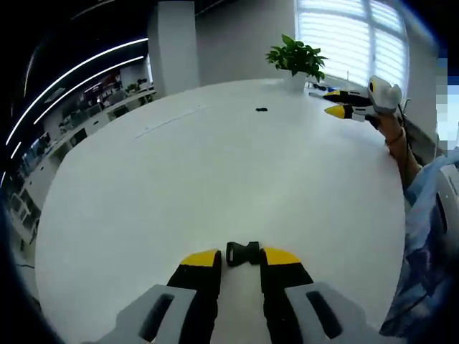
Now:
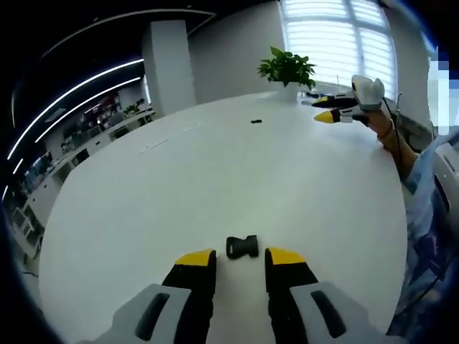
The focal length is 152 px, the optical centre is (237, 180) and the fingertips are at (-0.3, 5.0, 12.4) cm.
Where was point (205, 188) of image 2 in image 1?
[204, 181]
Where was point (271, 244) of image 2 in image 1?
[268, 244]
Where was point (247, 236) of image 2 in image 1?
[249, 242]
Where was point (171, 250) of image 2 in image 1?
[171, 247]
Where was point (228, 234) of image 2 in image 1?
[228, 238]
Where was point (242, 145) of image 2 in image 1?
[246, 135]
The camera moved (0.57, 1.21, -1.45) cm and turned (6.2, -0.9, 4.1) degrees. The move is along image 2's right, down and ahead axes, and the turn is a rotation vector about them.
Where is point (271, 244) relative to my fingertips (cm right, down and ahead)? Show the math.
Match in image 1: (268, 244)
Lens distortion: too large to triangulate
Depth ≈ 13.0 cm
Right of the camera ≈ 3.2 cm
Down from the camera ≈ 5.9 cm
From the fingertips = (right, down, depth) - fingertips = (3.2, 5.9, 13.0) - (-0.3, 5.0, 12.4) = (3.5, 0.9, 0.6) cm
Between the fingers? maybe
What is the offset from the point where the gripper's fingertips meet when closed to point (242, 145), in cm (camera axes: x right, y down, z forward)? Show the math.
Match in image 1: (246, 135)
Lens distortion: small
With the camera's turn undone = (246, 135) rotated by (-6.2, 0.9, -4.1) degrees = (246, 152)
Shift in y = 152 - 145 = 7 px, too small to triangulate
Depth ≈ 30.8 cm
Right of the camera ≈ 1.2 cm
Down from the camera ≈ -7.3 cm
From the fingertips = (right, down, depth) - fingertips = (1.2, -7.3, 30.8) - (-0.3, 5.0, 12.4) = (1.5, -12.3, 18.4) cm
Between the fingers? no
